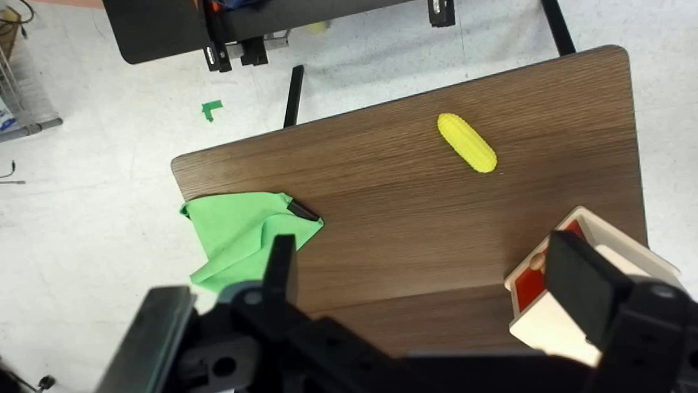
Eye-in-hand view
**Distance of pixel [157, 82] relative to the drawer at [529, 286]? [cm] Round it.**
Around 128 centimeters.

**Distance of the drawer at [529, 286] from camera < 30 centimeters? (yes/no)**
no

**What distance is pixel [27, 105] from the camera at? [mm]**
Depth: 1610 millimeters.

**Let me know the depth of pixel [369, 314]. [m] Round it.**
It's roughly 0.74 meters from the lens.

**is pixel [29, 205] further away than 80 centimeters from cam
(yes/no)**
yes

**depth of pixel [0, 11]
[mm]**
The depth is 1474 millimeters.

